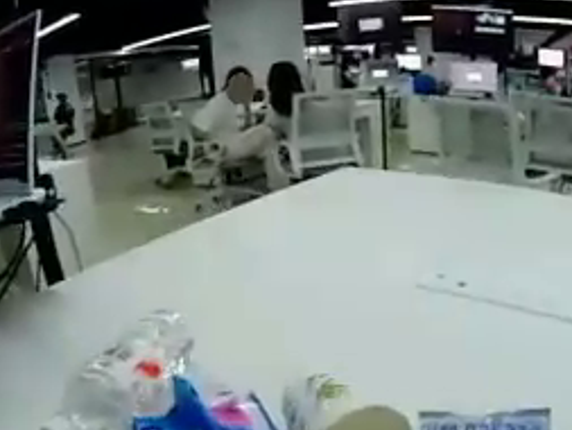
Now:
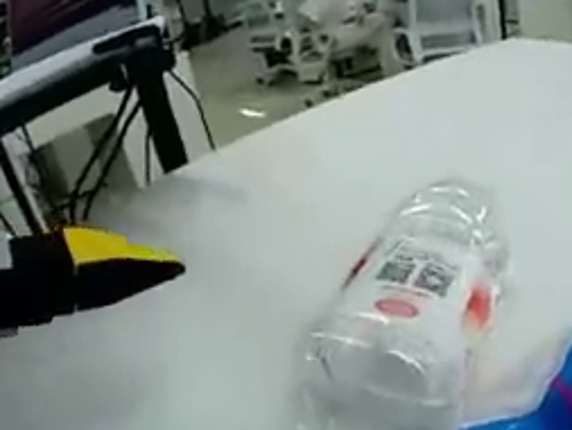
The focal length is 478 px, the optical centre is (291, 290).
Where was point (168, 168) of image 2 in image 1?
[50, 283]
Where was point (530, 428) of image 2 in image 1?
[163, 421]
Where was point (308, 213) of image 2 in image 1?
[115, 322]
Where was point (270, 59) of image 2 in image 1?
[169, 161]
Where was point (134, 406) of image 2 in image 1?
[11, 412]
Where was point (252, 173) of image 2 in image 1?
[94, 292]
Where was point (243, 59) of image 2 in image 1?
[145, 158]
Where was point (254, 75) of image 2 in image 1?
[153, 175]
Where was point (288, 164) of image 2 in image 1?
[117, 288]
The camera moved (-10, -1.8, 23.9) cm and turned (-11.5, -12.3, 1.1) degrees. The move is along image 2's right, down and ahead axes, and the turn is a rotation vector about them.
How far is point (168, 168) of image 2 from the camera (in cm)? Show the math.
Same point in image 1: (50, 283)
Lens distortion: too large to triangulate
Depth by eye ≈ 55.5 cm
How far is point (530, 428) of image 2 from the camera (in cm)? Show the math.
Same point in image 1: (163, 421)
Lens distortion: too large to triangulate
Depth by eye ≈ 14.3 cm
